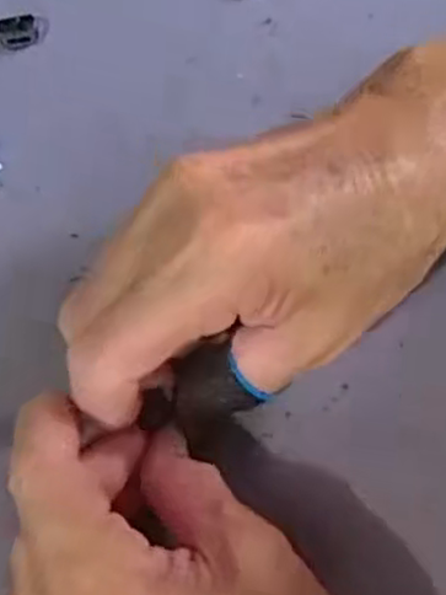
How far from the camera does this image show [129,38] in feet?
1.11

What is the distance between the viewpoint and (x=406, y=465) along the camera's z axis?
28.0 cm

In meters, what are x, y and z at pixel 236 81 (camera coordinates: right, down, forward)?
(0.005, -0.082, 0.325)

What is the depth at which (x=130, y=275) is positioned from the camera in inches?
8.79

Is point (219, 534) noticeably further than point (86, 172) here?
No

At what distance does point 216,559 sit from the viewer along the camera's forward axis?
214mm

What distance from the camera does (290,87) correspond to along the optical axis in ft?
1.07

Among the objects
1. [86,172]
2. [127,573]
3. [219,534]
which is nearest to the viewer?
[127,573]

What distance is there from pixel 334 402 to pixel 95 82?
6.08 inches

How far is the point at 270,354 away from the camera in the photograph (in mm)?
247

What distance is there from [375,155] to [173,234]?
59mm

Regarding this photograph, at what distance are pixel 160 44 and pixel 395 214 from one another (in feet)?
0.49

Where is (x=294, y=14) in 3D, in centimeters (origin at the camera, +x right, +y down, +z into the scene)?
(2.8, -11.1, 33.6)

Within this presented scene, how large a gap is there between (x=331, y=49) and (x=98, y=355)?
0.572ft

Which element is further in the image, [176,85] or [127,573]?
[176,85]

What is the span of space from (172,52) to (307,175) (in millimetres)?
133

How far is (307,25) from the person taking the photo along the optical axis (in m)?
0.34

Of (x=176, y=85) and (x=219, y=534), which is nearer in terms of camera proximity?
(x=219, y=534)

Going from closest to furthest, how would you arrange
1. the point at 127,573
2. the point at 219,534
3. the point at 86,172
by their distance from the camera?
1. the point at 127,573
2. the point at 219,534
3. the point at 86,172

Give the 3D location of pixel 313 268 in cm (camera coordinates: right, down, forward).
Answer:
(2.4, -0.7, 22.2)

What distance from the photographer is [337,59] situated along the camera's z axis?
330mm

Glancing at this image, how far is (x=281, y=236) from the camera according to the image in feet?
0.71

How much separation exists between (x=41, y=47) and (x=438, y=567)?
238 mm
